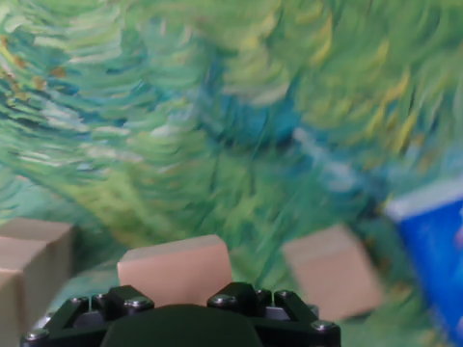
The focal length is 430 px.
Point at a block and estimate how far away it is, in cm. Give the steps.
Position in the image: (327, 259)
Endpoints: (314, 234), (354, 314)
Size in pixels = √((354 − 314)² + (314 − 234)²) = 89 px
True size ≈ 7.7 cm
Distance from the camera = focal length × true size / size in pixels = 430 × 7.7 / 89 = 37.2 cm
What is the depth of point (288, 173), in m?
0.41
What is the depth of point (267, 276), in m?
0.43
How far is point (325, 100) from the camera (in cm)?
40.0
